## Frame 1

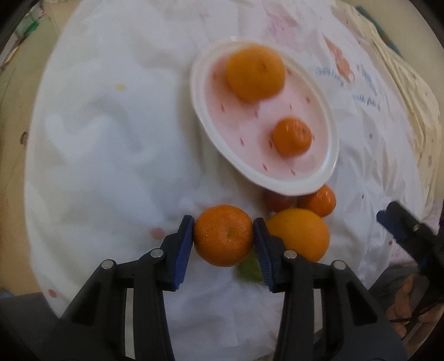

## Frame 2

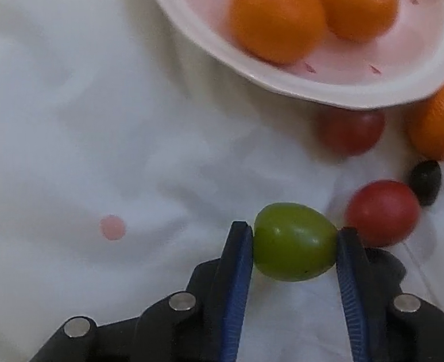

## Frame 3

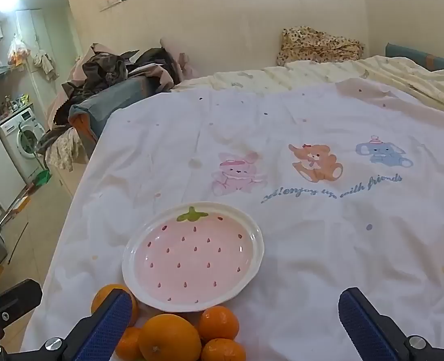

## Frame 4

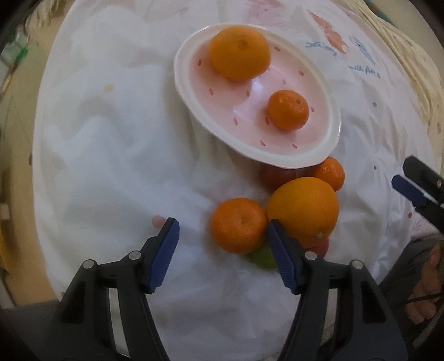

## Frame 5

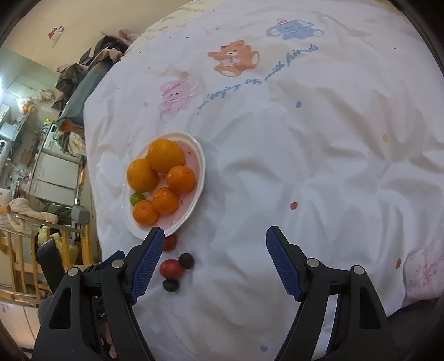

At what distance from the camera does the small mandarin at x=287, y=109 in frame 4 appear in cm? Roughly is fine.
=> 14 centimetres
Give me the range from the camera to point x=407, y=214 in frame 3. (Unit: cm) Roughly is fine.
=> 29 centimetres
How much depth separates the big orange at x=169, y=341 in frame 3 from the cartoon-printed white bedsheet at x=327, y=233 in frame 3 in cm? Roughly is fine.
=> 12 centimetres
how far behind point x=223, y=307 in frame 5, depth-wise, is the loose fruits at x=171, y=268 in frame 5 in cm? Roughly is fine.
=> 5 centimetres
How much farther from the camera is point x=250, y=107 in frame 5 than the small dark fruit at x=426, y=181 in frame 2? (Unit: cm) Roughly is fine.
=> 8 centimetres
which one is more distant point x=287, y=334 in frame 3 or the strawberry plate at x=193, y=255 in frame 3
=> the strawberry plate at x=193, y=255 in frame 3
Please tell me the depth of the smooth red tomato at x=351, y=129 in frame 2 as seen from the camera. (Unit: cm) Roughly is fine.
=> 15 centimetres
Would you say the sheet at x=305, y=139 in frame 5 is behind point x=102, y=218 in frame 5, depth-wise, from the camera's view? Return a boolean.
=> false
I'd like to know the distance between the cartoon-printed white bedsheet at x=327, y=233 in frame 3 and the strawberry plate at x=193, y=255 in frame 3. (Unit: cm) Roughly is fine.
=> 19 centimetres
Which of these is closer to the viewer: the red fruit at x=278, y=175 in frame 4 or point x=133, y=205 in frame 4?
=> point x=133, y=205 in frame 4
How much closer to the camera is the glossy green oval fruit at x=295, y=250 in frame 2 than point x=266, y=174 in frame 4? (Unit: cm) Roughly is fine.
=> 3 centimetres
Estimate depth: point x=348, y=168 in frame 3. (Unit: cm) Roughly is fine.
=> 43 centimetres
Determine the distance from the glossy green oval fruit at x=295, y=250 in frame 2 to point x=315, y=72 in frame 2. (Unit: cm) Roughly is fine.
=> 9 centimetres
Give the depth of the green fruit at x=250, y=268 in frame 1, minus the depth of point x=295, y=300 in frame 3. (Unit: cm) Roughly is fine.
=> -11 centimetres
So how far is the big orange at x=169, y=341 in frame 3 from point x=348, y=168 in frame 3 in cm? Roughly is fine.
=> 41 centimetres
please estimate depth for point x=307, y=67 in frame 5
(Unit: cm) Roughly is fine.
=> 19 centimetres
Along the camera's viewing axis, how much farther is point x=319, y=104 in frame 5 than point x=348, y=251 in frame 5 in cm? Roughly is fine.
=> 5 centimetres
